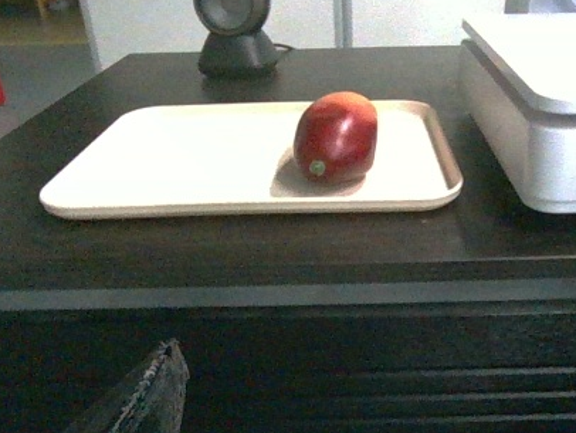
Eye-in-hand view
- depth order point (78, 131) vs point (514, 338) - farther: Point (78, 131)
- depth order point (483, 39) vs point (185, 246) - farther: Point (483, 39)
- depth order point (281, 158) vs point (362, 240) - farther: Point (281, 158)
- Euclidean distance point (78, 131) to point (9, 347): 27.0 cm
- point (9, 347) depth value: 38.9 cm
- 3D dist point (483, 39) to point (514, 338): 25.4 cm
